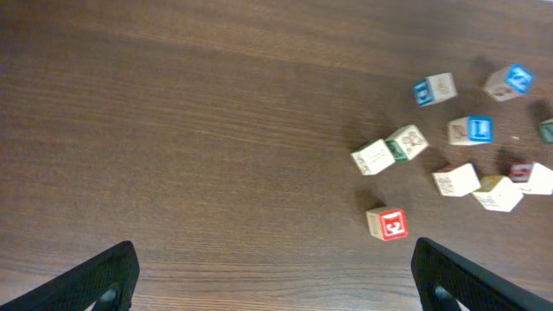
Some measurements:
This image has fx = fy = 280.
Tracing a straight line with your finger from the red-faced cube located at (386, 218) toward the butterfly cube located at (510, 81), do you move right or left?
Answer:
right
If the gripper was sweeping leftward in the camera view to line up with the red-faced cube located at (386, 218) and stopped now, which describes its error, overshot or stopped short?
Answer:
overshot
